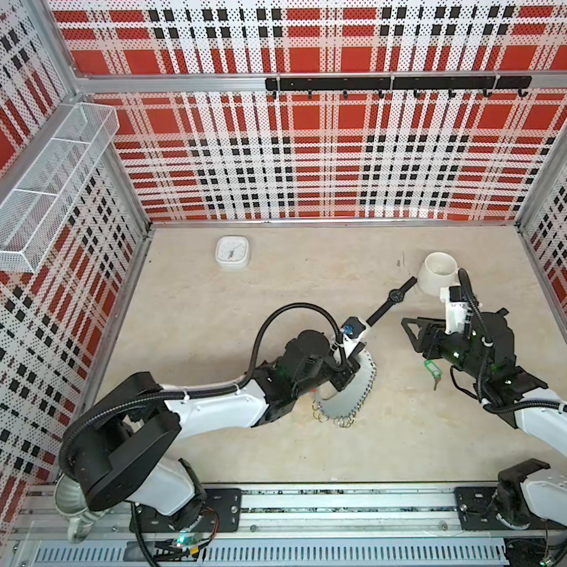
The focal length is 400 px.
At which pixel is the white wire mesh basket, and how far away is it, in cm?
(12, 240), 69.0 cm
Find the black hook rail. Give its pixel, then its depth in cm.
(382, 84), 92.0 cm
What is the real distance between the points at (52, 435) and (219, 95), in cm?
84.9
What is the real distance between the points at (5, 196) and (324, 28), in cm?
69.3
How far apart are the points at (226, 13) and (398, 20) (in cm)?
35.9
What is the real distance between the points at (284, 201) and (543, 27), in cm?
77.7
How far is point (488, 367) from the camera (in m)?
0.647
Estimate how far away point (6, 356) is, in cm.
73.3
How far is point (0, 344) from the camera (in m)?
0.720
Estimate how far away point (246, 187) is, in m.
1.212
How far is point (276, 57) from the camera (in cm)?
90.0
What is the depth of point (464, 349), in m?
0.727
